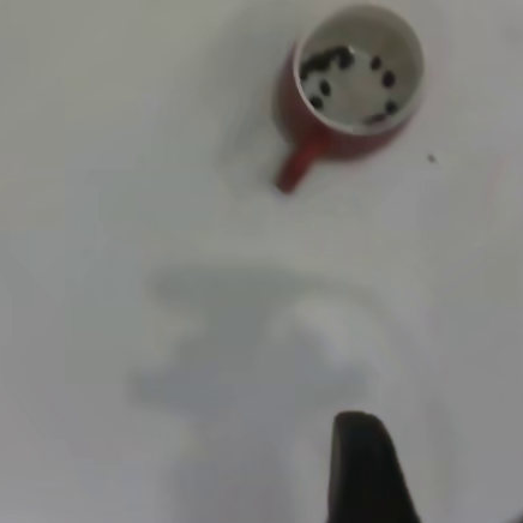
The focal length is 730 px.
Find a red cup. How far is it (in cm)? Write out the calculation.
Location: (353, 74)
Opposite edges: (281, 118), (421, 48)
Size in pixels = √((421 - 281)² + (118 - 48)²) = 157 px
Physical size ≈ 10.2 cm
Distance from the camera = focal length · physical size / size in pixels = 730 · 10.2 / 157 = 47.4 cm
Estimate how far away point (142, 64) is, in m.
0.52
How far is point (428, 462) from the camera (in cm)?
52.0
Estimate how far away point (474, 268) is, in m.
0.52
